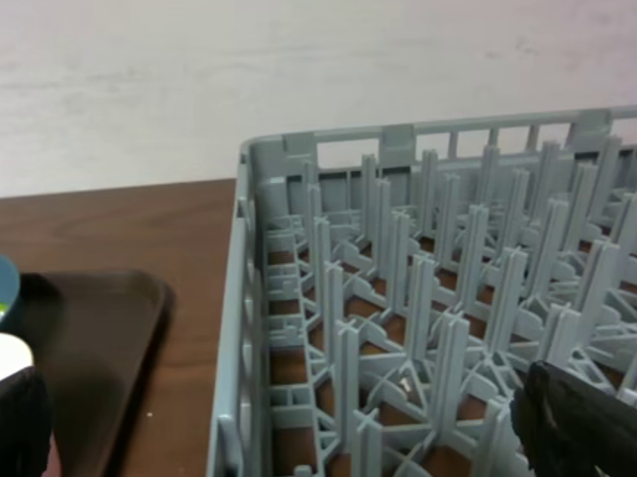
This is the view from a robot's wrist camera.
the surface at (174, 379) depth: 32 cm
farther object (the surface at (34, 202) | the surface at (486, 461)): the surface at (34, 202)
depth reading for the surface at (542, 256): 35 cm
